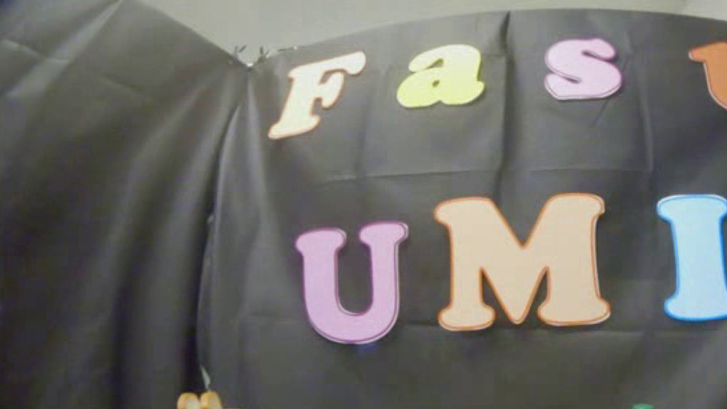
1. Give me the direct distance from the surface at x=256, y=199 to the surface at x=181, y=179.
0.349 metres
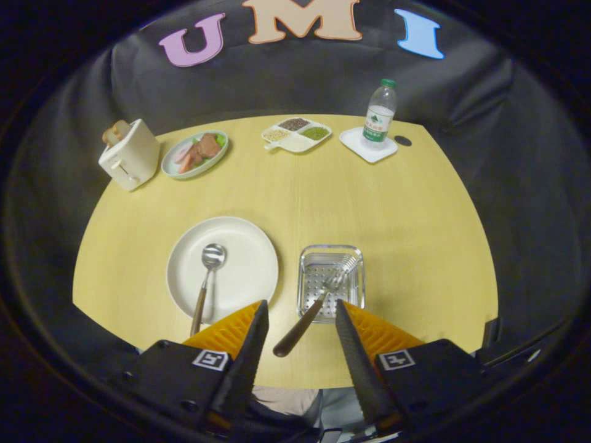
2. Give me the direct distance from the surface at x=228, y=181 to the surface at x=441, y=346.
0.498 metres
